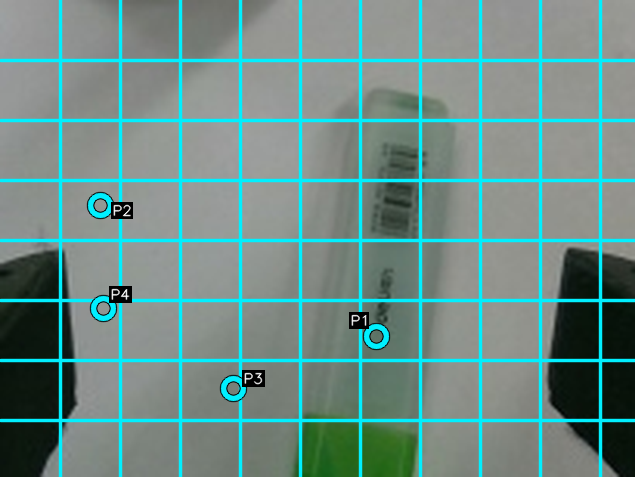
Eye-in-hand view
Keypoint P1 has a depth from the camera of 6 inches.
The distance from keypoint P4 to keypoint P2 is 1 inch.
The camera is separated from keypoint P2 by 7 inches.
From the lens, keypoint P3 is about 6 inches away.
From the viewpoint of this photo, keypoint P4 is 6 inches away.
